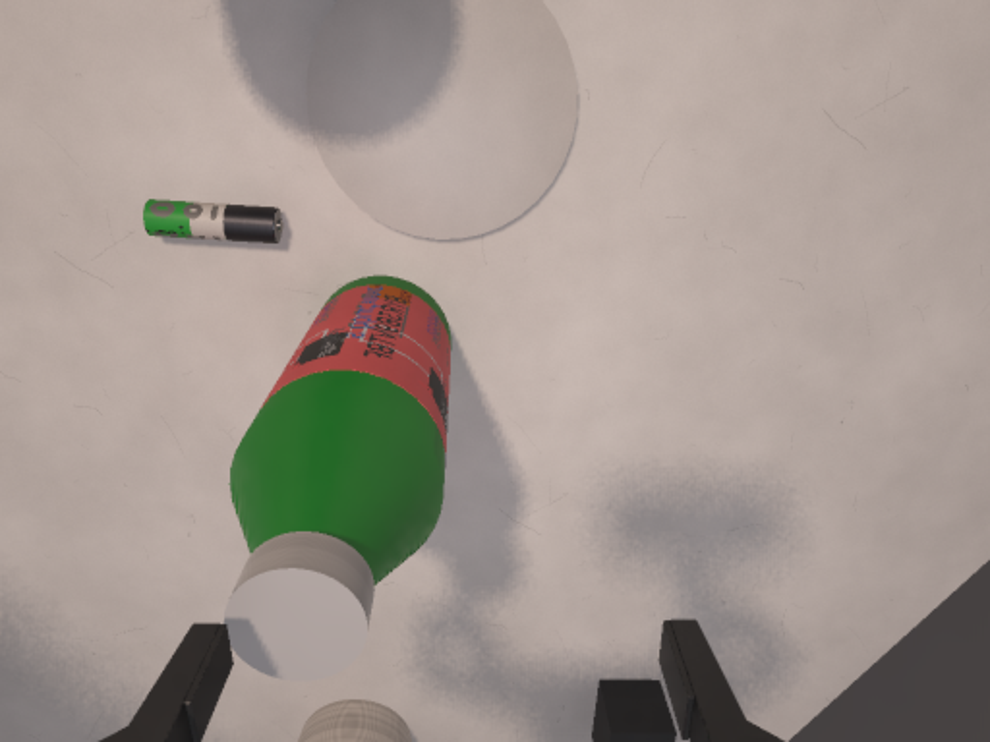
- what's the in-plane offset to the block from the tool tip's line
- Right: 8.4 centimeters; down: 20.1 centimeters.
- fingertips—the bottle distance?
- ~4.9 centimeters.
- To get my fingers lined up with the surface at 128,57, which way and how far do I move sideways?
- Left: 12.5 centimeters.
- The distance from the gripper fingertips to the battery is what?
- ~20.3 centimeters.
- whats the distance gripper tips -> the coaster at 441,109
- ~20.5 centimeters.
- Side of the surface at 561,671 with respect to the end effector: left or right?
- Right.
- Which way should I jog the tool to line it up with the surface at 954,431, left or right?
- Right.
